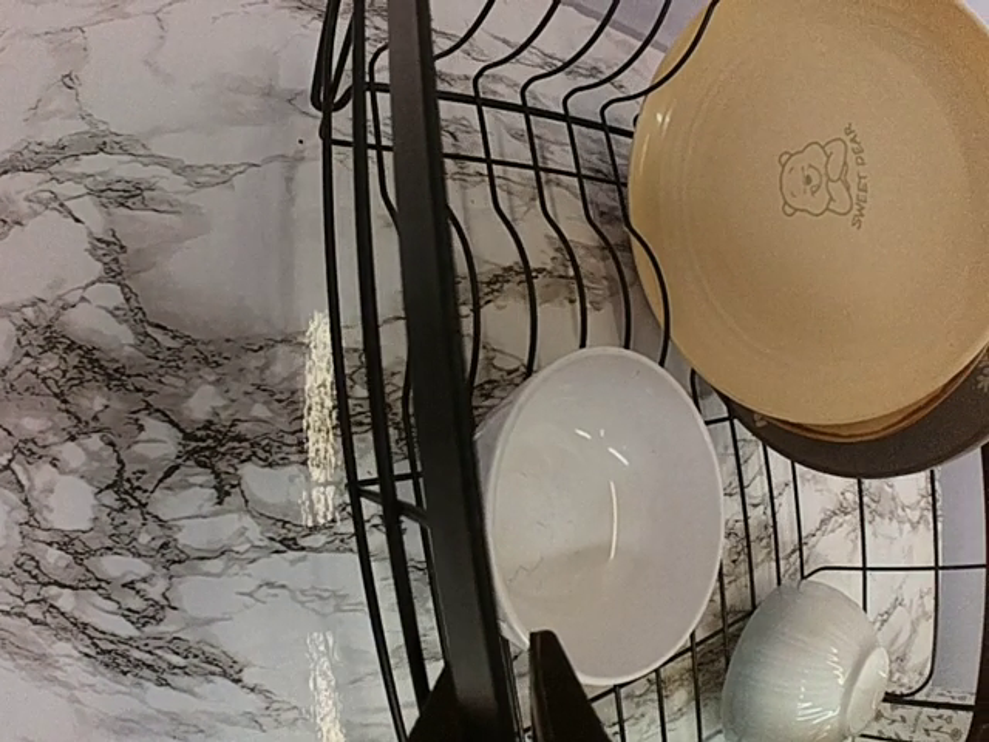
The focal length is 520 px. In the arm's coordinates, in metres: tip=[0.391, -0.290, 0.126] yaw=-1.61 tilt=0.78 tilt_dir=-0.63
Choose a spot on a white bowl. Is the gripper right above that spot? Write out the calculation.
White bowl: at (603, 479)
Spot straight below the gripper: (368, 572)
Gap right in the image ≈ 0.084 m
Gap up in the image ≈ 0.035 m
Image right, in the arm's axes = (cos(yaw), sin(yaw)) = (cos(-1.61), sin(-1.61)) = (-0.039, -0.999)
Image up, in the arm's axes = (-sin(yaw), cos(yaw)) = (0.999, -0.039)
Move = gap right * image right + gap up * image up = 0.084 * (-0.039, -0.999) + 0.035 * (0.999, -0.039) = (0.032, -0.085) m
Target = tip + move = (0.391, -0.290) + (0.032, -0.085) = (0.423, -0.375) m
Length of the move = sqrt(0.032^2 + (-0.085)^2) = 0.091 m
Lined up (within 0.02 m)? 0.091 >= 0.02, so no
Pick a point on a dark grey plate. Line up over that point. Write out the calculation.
Dark grey plate: at (952, 428)
Spot straight below the gripper: (368, 572)
Gap right in the image ≈ 0.163 m
Gap up in the image ≈ 0.041 m
Image right, in the arm's axes = (cos(yaw), sin(yaw)) = (cos(-1.61), sin(-1.61)) = (-0.039, -0.999)
Image up, in the arm's axes = (-sin(yaw), cos(yaw)) = (0.999, -0.039)
Move = gap right * image right + gap up * image up = 0.163 * (-0.039, -0.999) + 0.041 * (0.999, -0.039) = (0.035, -0.164) m
Target = tip + move = (0.391, -0.290) + (0.035, -0.164) = (0.426, -0.454) m
Length of the move = sqrt(0.035^2 + (-0.164)^2) = 0.168 m
Lined up before moving (within 0.02 m)? 0.168 >= 0.02, so no
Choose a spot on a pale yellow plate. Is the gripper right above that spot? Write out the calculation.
Pale yellow plate: at (808, 181)
Spot straight below the gripper: (368, 572)
Gap right in the image ≈ 0.135 m
Gap up in the image ≈ 0.144 m
Image right, in the arm's axes = (cos(yaw), sin(yaw)) = (cos(-1.61), sin(-1.61)) = (-0.039, -0.999)
Image up, in the arm's axes = (-sin(yaw), cos(yaw)) = (0.999, -0.039)
Move = gap right * image right + gap up * image up = 0.135 * (-0.039, -0.999) + 0.144 * (0.999, -0.039) = (0.139, -0.140) m
Target = tip + move = (0.391, -0.290) + (0.139, -0.140) = (0.530, -0.430) m
Length of the move = sqrt(0.139^2 + (-0.140)^2) = 0.197 m
Lined up (within 0.02 m)? 0.197 >= 0.02, so no
